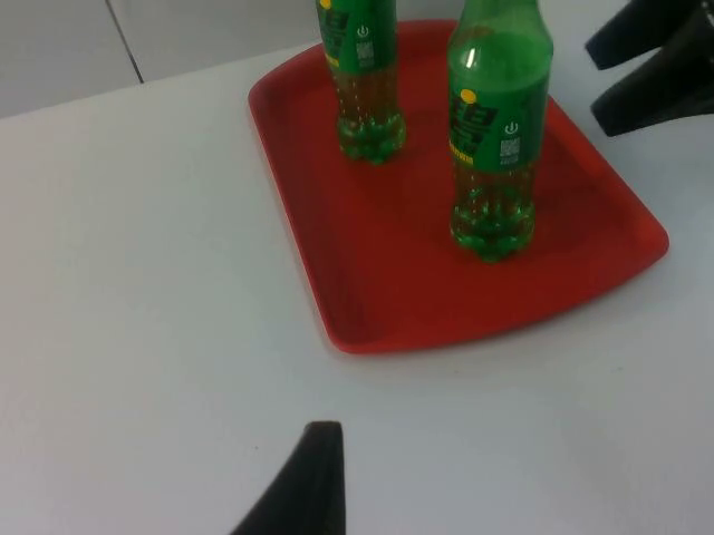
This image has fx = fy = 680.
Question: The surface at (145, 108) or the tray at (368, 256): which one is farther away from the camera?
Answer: The surface at (145, 108), I'd say.

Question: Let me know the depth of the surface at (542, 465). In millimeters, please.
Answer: About 413 mm.

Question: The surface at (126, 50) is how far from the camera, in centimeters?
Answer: Depth: 68.6 cm.

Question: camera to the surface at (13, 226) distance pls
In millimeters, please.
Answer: 597 mm, roughly.

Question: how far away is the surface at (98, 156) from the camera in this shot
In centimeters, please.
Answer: I'd estimate 64.8 cm.

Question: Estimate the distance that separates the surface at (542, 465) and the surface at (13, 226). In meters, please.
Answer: Looks like 0.475 m.

